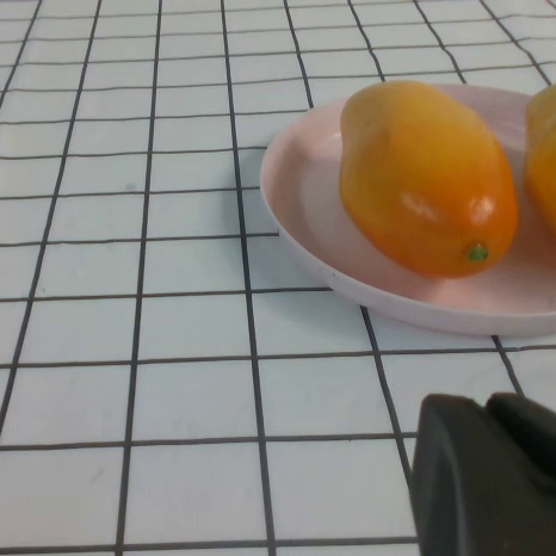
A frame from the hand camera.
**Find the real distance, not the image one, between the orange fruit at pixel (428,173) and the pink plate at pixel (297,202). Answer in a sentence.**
The distance is about 3.5 inches.

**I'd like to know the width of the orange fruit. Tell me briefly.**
Close to 2.8 inches.

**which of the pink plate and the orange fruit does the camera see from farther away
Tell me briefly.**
The pink plate.

